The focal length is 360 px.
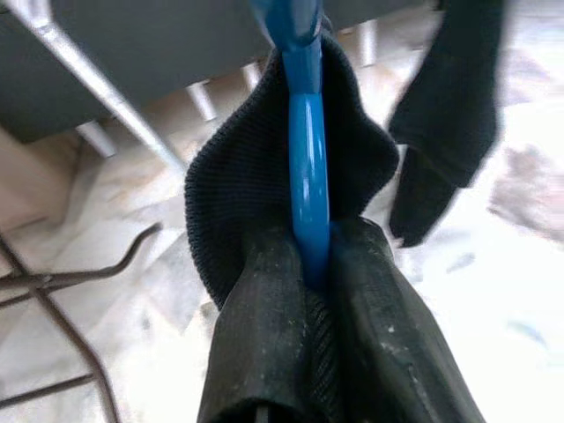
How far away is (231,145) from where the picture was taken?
9.1 cm

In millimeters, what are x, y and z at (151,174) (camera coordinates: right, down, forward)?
(-429, -117, 1163)

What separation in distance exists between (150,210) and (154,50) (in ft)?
1.46

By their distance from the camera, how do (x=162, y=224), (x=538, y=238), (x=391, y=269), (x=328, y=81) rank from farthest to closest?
1. (x=162, y=224)
2. (x=538, y=238)
3. (x=328, y=81)
4. (x=391, y=269)

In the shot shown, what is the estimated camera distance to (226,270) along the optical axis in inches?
3.96

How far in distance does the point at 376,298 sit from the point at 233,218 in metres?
0.05

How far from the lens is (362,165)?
0.361 ft

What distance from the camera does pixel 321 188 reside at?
0.08 m

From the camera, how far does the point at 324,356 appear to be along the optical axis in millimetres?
62

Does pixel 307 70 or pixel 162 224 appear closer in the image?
pixel 307 70

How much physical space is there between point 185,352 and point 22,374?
1.446ft

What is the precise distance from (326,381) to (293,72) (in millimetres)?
62

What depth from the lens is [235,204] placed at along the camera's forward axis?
0.10 meters

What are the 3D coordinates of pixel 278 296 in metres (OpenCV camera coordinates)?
(-0.001, 0.014, 0.061)

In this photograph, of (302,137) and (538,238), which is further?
(538,238)

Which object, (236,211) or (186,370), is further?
(186,370)

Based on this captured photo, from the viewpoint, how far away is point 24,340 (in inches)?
37.48

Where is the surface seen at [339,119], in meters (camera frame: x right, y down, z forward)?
(0.015, -0.025, 0.099)

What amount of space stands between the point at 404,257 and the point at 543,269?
27.9cm

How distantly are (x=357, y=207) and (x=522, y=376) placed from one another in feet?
2.44

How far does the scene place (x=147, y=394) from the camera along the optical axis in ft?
2.62

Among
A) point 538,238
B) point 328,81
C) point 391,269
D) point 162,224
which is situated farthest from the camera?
point 162,224

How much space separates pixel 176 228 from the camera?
1.02 meters
